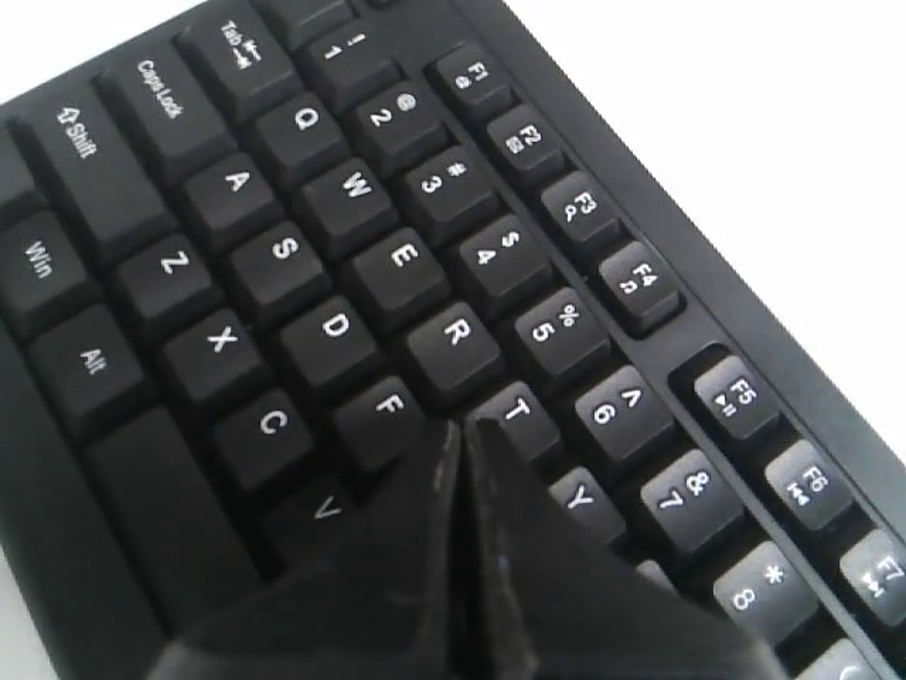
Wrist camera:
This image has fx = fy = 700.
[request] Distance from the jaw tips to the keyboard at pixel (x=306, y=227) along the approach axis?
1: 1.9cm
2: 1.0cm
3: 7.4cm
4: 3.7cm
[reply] 4
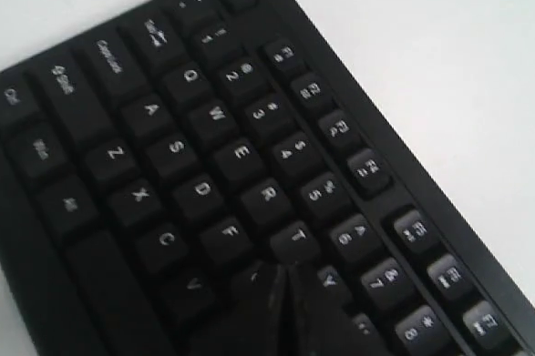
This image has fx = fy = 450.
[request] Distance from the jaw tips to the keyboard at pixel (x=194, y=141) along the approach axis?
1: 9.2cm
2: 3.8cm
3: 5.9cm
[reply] 3
